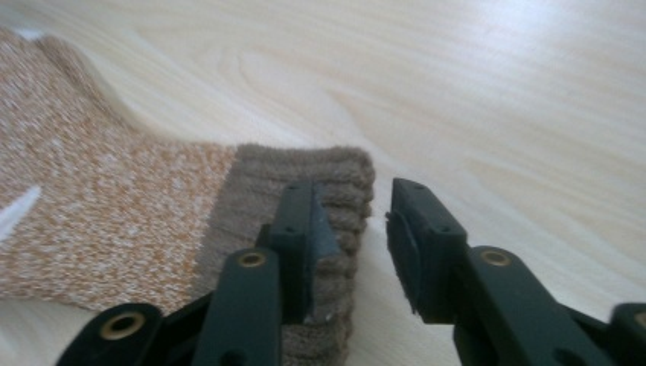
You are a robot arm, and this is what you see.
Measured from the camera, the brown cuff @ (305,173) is 0.127m away.
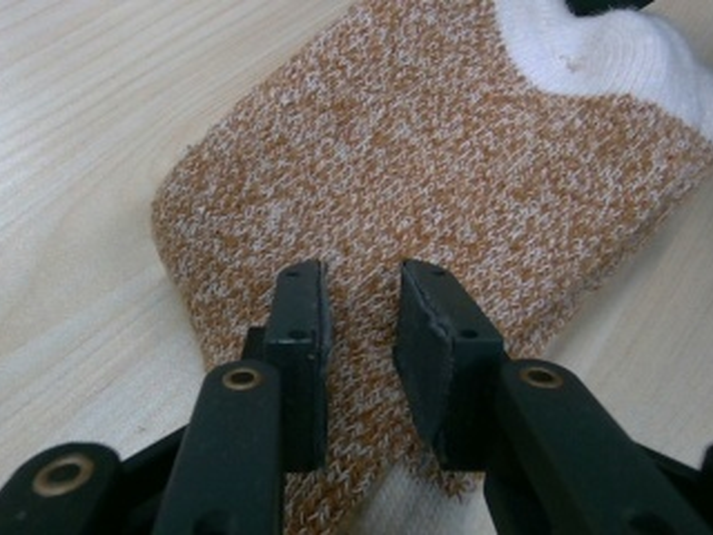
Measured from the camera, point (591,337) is 0.159m away.
